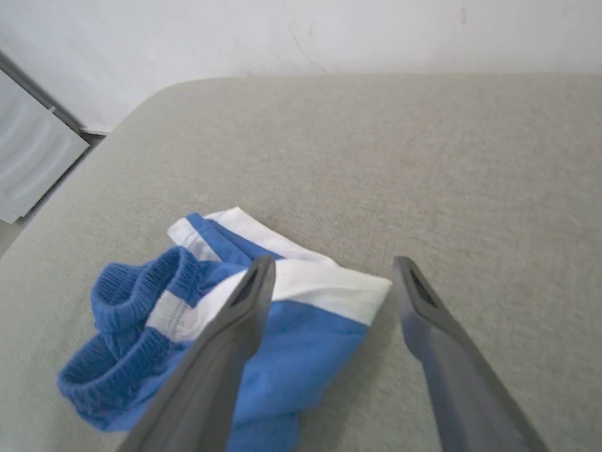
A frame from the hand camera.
Query: I need to know: is the surface at (237, 298) over 18 centimetres from the camera?
Result: no
Query: Estimate the distance that separates the surface at (517, 44) and the surface at (427, 217). Round it.
Result: About 30 centimetres.
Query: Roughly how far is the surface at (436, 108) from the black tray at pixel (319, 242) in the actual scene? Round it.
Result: I don't see a black tray.
Query: Find the garment and give the pixel.
Result: (306, 339)
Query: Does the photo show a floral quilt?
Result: no
